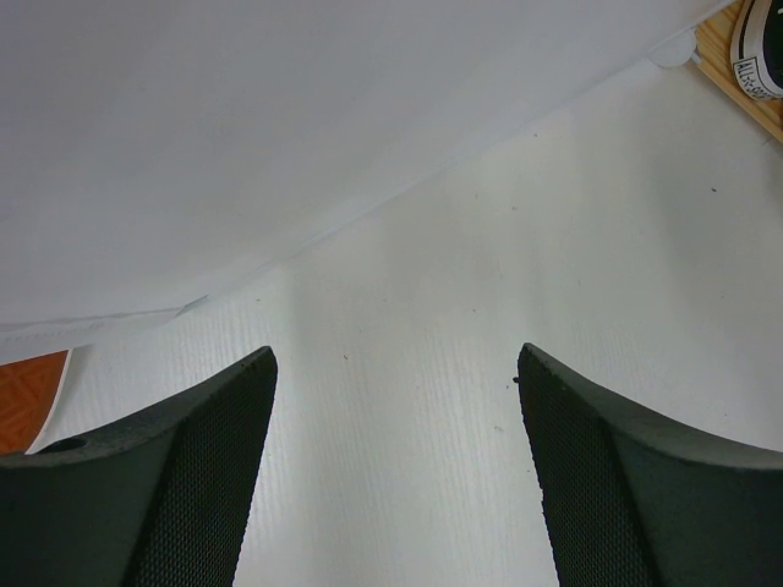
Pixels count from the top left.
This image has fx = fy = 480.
The side offset from the fingertips to the black shoe works out to 25.4 centimeters right.
Looking down the gripper's axis, the fingertips are behind the black shoe by 26.9 centimeters.
